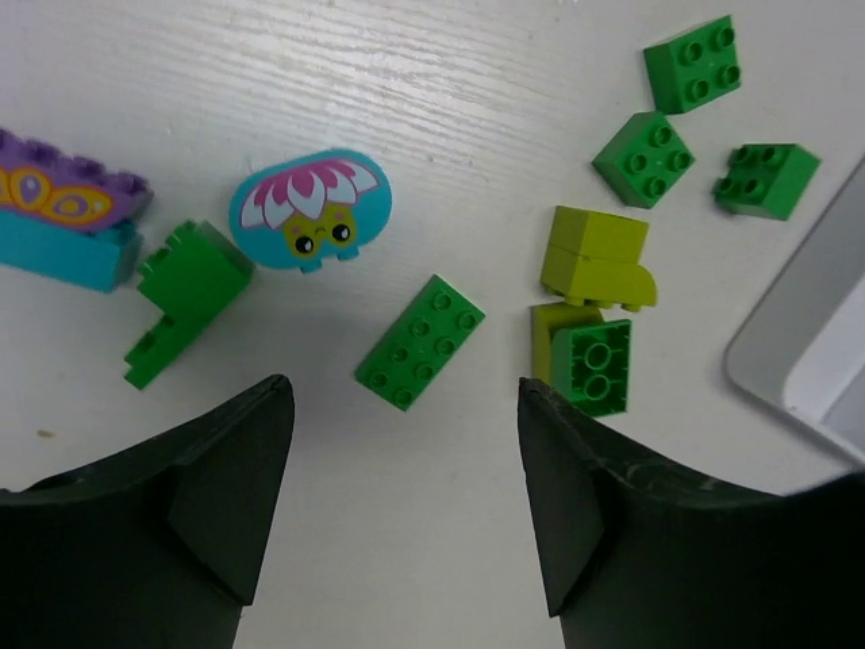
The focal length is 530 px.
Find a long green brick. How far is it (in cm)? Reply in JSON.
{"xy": [423, 341], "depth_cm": 25.5}
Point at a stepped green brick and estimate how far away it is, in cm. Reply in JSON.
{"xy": [183, 300], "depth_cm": 20.4}
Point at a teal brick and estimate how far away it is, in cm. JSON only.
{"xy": [61, 254], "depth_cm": 18.9}
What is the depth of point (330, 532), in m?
0.291
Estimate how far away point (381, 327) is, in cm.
25.9
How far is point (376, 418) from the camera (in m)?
0.274
